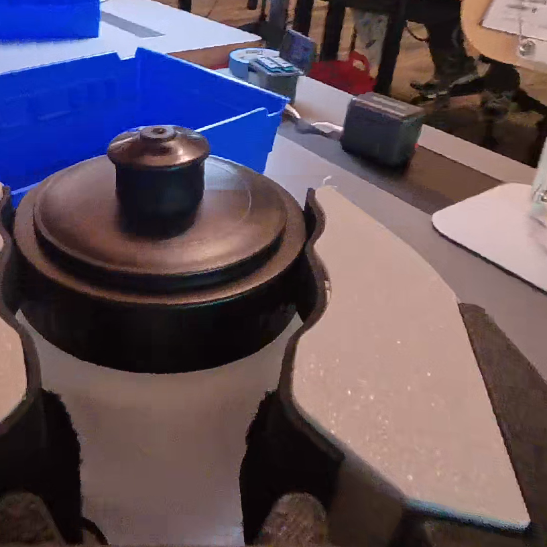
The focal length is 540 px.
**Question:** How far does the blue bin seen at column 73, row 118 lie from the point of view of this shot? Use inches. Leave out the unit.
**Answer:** 20.7

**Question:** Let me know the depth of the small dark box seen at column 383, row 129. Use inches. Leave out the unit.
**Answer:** 24.1

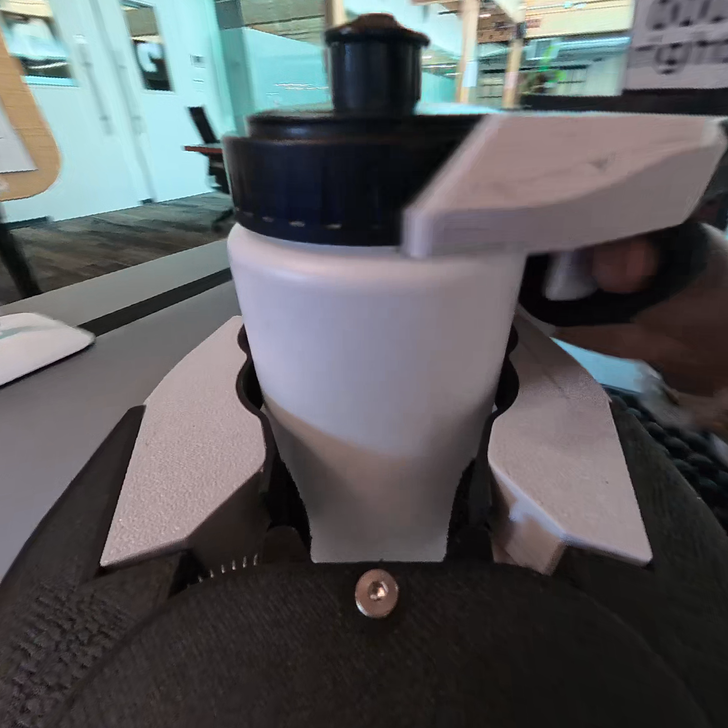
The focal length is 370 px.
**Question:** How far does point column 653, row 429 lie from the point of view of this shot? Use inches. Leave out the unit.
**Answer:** 10.0

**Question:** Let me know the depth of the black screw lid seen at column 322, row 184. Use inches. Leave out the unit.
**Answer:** 2.2

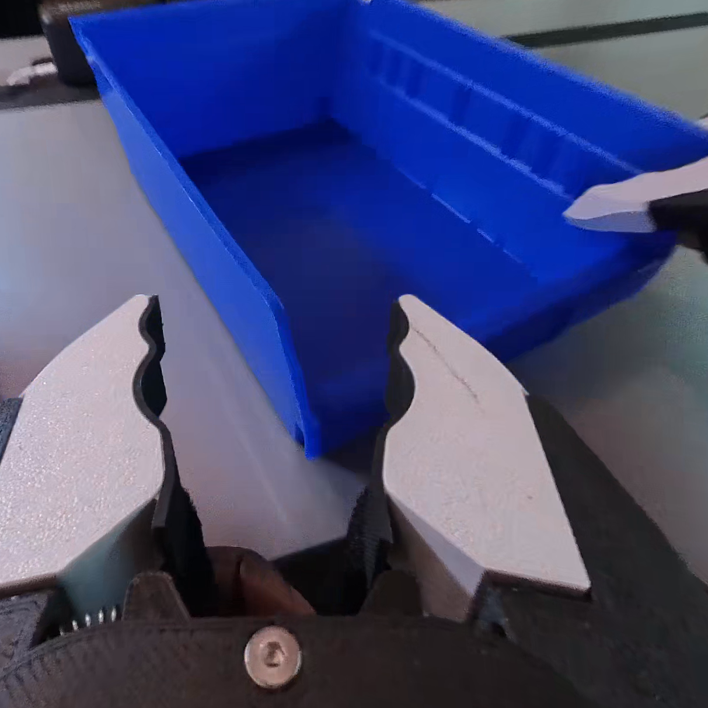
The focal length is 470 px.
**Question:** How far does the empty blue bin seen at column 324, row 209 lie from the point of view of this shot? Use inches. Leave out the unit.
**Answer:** 12.9

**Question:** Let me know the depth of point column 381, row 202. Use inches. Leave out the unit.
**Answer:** 13.4

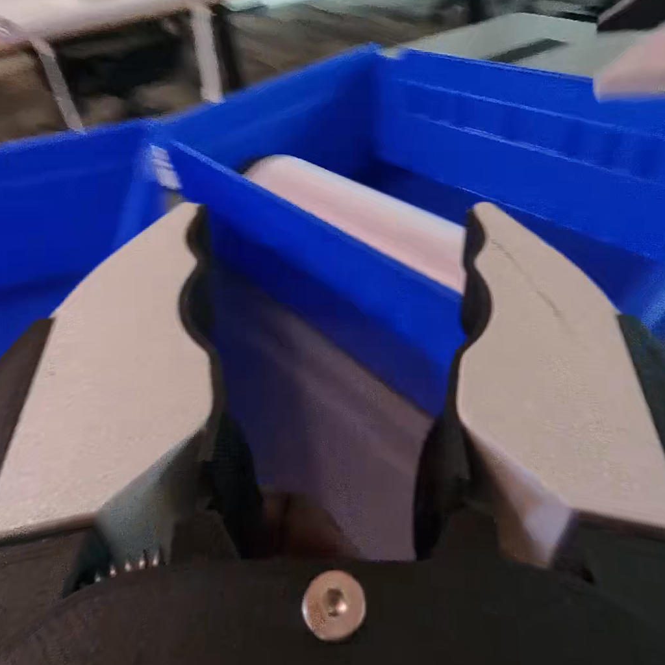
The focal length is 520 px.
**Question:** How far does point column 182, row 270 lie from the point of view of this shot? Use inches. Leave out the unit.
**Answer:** 3.9

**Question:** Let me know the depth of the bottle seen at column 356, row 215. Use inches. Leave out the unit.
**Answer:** 11.5

